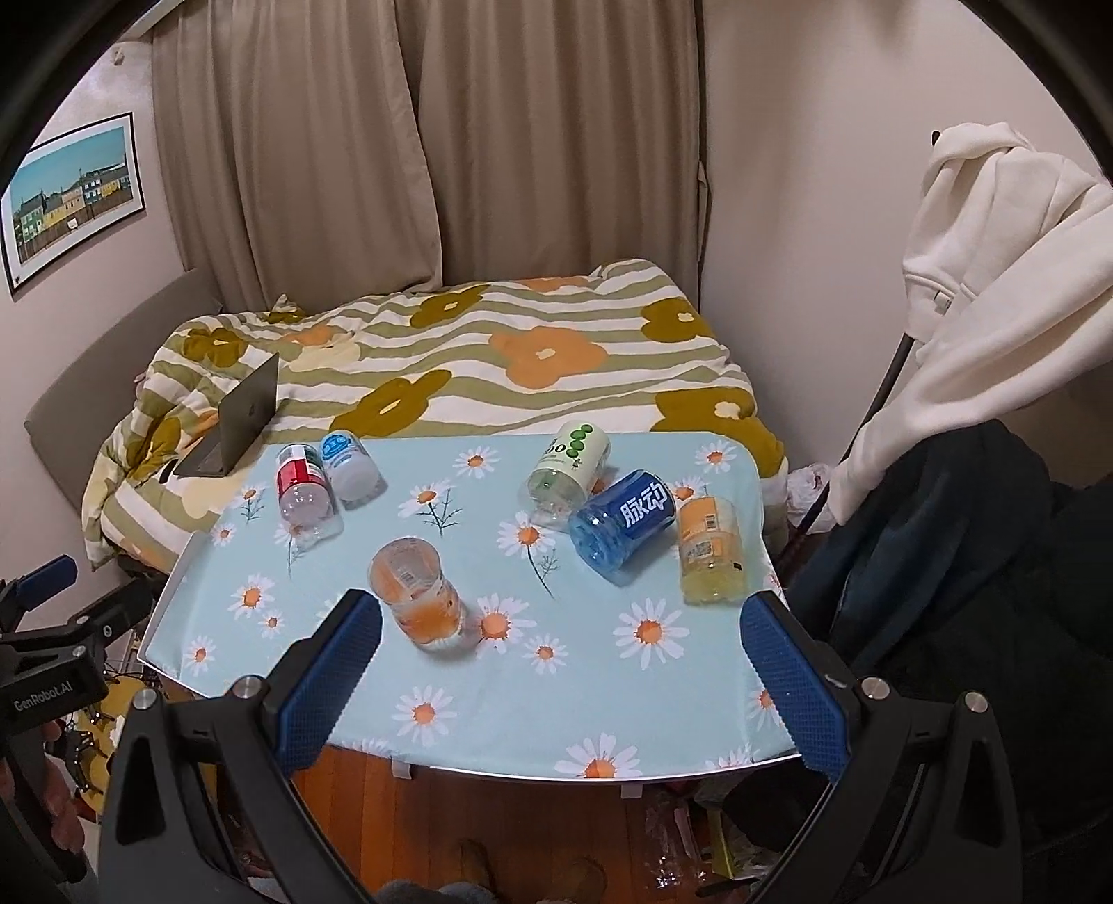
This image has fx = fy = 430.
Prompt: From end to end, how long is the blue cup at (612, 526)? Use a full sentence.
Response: End to end, the blue cup at (612, 526) spans about 103 mm.

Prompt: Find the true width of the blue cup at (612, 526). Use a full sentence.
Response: In reality, the blue cup at (612, 526) is 61 mm wide.

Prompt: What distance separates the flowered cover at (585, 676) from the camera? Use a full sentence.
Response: The camera sees the flowered cover at (585, 676) at a depth of 323 mm.

